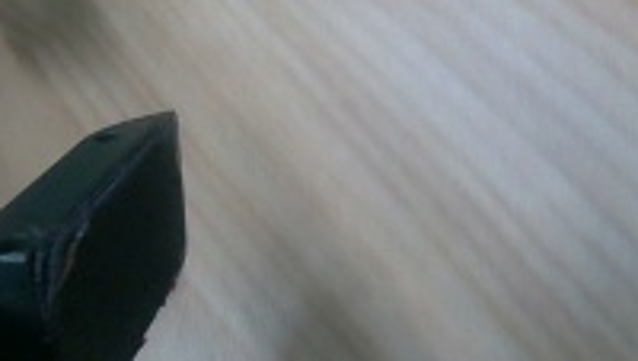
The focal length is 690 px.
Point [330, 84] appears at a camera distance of 14.3 cm.
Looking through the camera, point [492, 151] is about 12.8 cm away.
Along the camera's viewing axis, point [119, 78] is 15.4 cm out.
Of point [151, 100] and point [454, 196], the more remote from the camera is point [151, 100].
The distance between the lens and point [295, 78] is 14.5 cm.
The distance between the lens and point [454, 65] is 13.8 cm.
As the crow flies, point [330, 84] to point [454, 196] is 3.6 cm.
